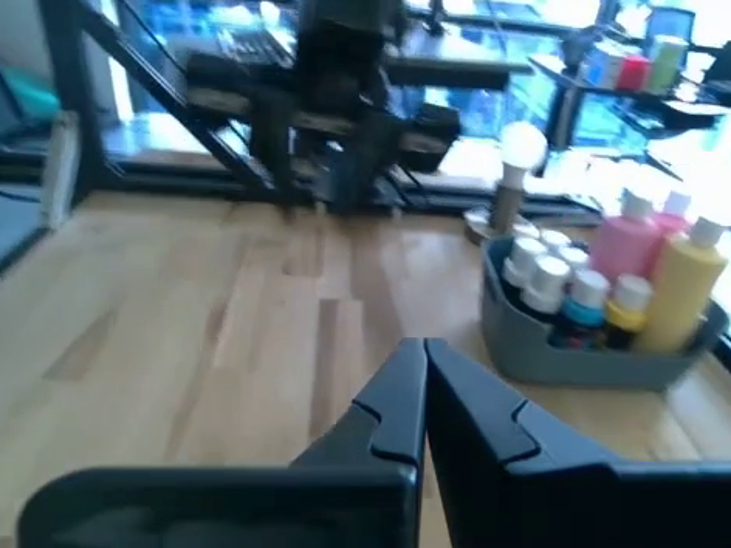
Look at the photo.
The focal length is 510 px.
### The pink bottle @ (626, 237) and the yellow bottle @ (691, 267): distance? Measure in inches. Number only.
2.1

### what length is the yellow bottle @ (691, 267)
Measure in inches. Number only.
4.8

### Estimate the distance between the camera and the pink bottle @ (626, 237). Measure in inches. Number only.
16.7

